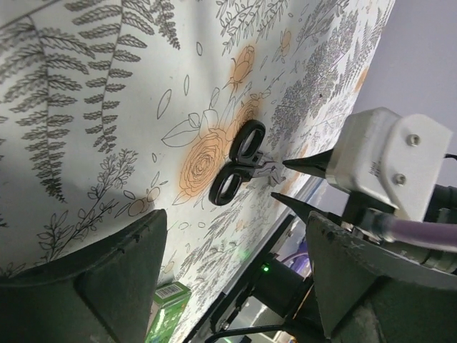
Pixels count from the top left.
**Question:** Against the scissors located at (249, 166), is the box located at (171, 294) positioned right or left in this shot?
**Answer:** left

**Question:** Does forward motion of 3 centimetres put the gripper's fingertips on the near side of the point level with the scissors located at (249, 166)?
**Answer:** Yes

**Question:** The box located at (171, 294) won't move. To reach it, does the scissors located at (249, 166) go up or down in the image?
**Answer:** down

